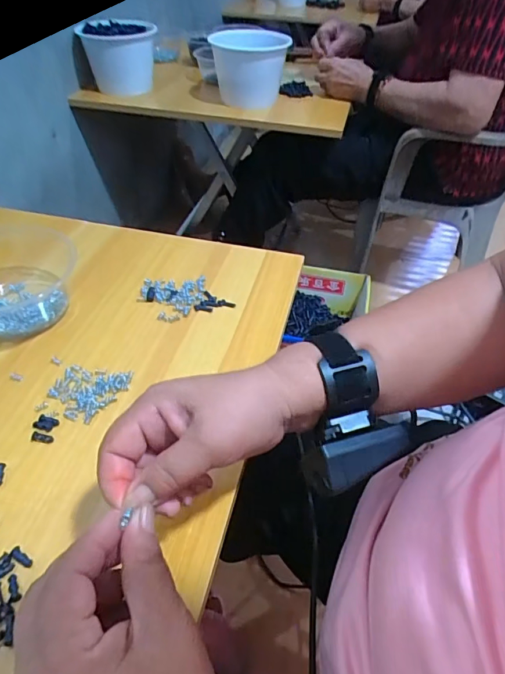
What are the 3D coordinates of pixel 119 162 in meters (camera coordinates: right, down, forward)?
(-0.395, -0.517, 1.287)

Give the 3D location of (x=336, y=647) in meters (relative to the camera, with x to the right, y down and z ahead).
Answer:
(0.050, 0.185, 0.259)

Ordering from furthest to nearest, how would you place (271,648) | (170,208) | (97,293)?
1. (170,208)
2. (271,648)
3. (97,293)

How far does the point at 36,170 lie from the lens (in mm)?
868

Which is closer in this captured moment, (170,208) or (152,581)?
(152,581)

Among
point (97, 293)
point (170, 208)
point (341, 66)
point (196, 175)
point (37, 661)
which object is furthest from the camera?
point (170, 208)

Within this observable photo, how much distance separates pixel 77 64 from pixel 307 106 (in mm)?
492

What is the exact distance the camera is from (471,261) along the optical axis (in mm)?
1097

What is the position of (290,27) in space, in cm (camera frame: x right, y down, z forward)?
(14.2, -115.6, 162.1)

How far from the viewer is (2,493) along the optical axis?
0.32 meters

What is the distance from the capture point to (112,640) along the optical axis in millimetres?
180

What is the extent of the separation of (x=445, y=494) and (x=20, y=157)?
914 millimetres

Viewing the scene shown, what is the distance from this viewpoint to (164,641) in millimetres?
186

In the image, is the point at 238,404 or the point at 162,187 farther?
the point at 162,187

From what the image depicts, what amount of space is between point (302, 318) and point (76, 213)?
0.59 m

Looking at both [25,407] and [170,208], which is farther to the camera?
[170,208]

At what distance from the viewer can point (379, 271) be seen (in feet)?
4.44

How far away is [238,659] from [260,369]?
1.925 ft

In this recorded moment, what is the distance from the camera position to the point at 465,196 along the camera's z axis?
982 millimetres

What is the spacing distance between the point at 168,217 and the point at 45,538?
1.42m

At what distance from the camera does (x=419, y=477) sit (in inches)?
10.54

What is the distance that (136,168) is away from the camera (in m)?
1.31

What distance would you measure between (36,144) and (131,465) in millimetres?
822
